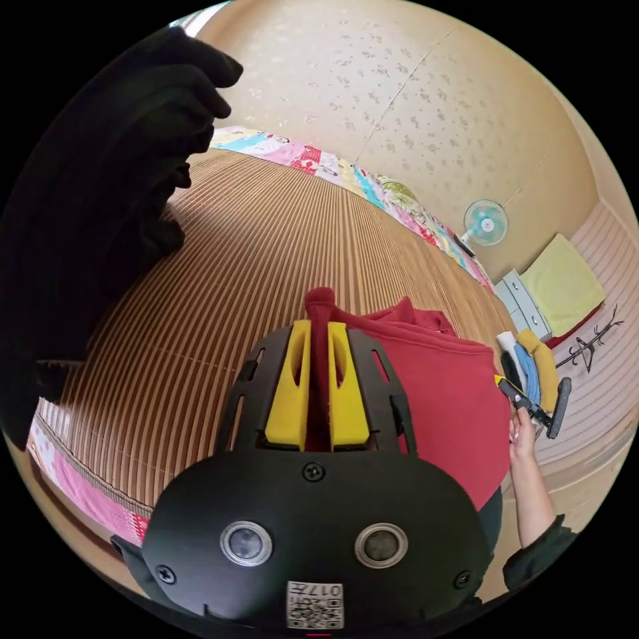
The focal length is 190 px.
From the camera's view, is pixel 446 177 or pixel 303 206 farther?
pixel 446 177

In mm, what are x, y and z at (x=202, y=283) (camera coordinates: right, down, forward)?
(-187, -64, 252)

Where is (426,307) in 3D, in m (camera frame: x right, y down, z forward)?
(0.308, -0.053, 0.500)

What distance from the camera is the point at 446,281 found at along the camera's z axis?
721mm

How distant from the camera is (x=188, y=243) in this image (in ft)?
0.914

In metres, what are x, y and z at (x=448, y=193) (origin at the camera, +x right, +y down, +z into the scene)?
(1.315, -1.367, 1.383)

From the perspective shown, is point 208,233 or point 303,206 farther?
point 303,206

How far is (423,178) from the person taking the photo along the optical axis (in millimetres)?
1338

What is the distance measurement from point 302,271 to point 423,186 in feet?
6.423

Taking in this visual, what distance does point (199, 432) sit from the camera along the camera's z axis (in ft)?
0.513

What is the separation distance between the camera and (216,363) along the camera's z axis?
0.675 ft

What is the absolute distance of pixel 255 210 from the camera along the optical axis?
16.08 inches

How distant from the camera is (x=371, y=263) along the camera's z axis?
480 mm

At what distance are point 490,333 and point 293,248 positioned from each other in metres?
0.976

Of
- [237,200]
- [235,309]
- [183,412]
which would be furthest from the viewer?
[237,200]

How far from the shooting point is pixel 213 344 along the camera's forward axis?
8.49 inches

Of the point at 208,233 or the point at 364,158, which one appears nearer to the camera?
the point at 208,233

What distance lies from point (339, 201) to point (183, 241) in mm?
609

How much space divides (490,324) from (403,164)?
1585 millimetres

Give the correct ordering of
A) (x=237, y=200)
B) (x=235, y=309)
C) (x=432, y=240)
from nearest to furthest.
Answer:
(x=235, y=309)
(x=237, y=200)
(x=432, y=240)

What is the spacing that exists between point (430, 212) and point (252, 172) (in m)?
1.898

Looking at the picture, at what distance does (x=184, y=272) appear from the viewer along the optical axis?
0.248 meters

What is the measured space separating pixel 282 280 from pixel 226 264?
0.103m
